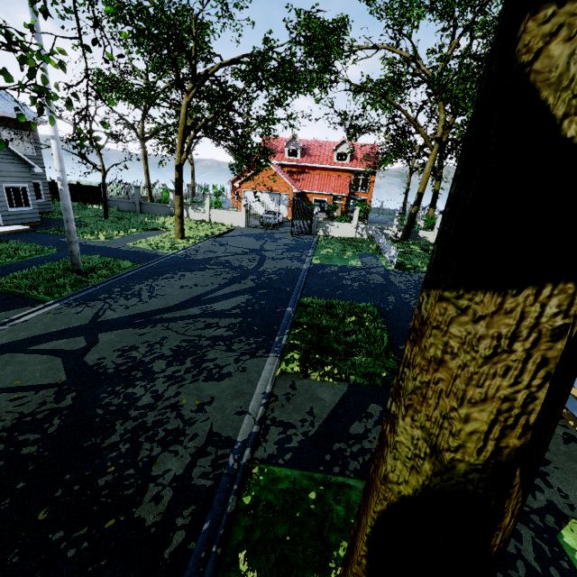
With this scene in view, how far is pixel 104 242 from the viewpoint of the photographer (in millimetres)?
15391

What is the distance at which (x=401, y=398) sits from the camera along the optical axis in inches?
60.5

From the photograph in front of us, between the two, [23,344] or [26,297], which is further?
[26,297]

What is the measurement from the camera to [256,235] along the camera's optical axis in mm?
21938

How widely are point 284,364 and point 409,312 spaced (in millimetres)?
5511

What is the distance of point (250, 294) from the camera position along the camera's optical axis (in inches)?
420

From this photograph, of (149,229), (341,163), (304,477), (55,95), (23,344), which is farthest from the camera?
(341,163)

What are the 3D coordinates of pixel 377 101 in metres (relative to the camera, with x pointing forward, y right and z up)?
(17.36, 5.34, 11.26)

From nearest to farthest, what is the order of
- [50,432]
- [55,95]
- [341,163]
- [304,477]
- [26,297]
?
[304,477]
[50,432]
[55,95]
[26,297]
[341,163]

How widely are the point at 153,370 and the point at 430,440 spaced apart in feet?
19.8

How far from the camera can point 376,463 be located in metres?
1.73

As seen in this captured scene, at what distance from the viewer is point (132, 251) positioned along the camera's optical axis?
14516 mm

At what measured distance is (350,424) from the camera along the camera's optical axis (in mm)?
5094

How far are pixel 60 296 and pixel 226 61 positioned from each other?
1469 centimetres

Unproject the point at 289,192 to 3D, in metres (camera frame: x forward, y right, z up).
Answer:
(31.30, 0.15, 10.42)

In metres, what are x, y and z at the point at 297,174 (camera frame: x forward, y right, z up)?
(35.88, 1.18, 14.18)

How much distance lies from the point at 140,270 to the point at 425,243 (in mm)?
19977

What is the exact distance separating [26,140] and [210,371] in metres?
20.9

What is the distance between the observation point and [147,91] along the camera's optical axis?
54.5ft

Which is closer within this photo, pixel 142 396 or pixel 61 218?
pixel 142 396

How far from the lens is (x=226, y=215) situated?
83.4ft

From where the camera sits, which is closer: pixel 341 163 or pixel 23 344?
pixel 23 344

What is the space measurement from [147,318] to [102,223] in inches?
579
